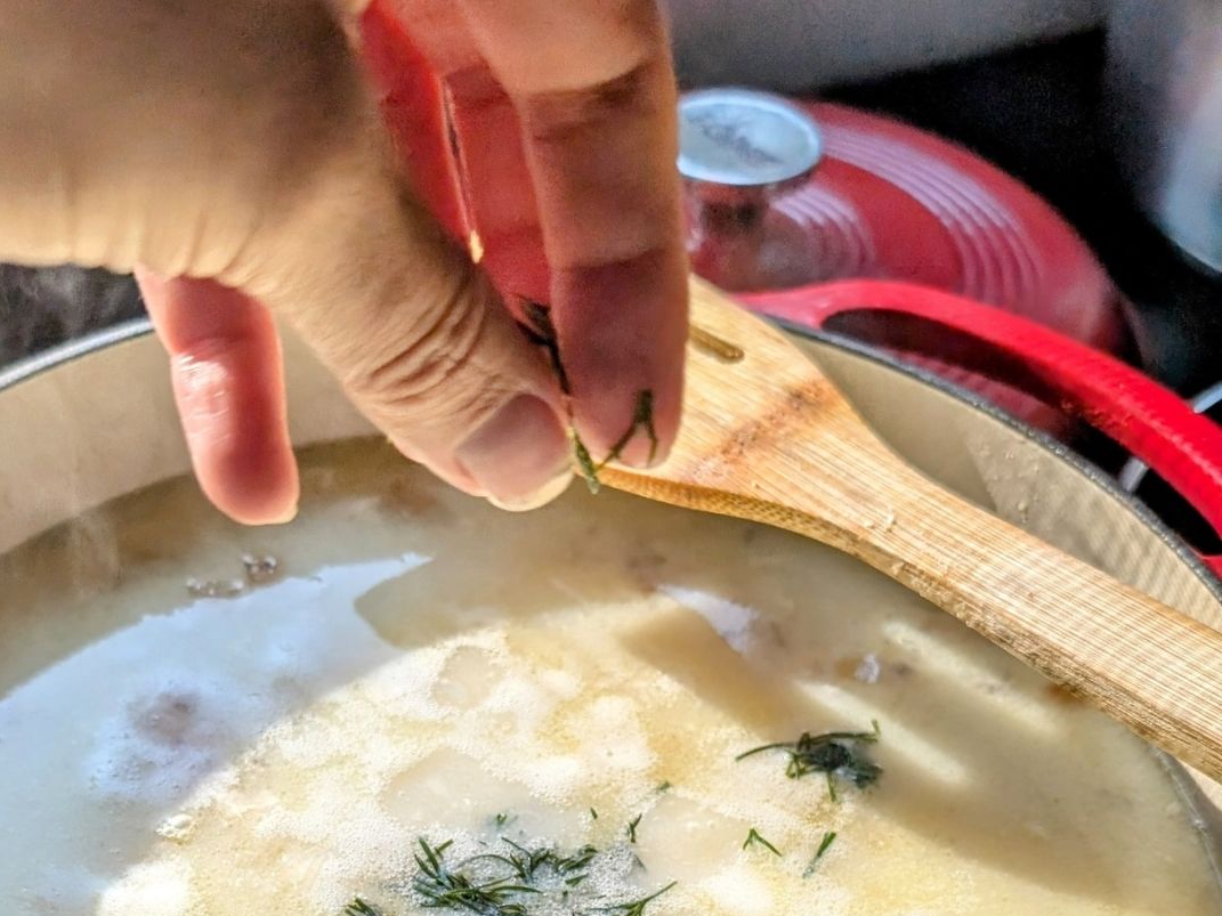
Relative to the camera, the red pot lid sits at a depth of 84 centimeters.
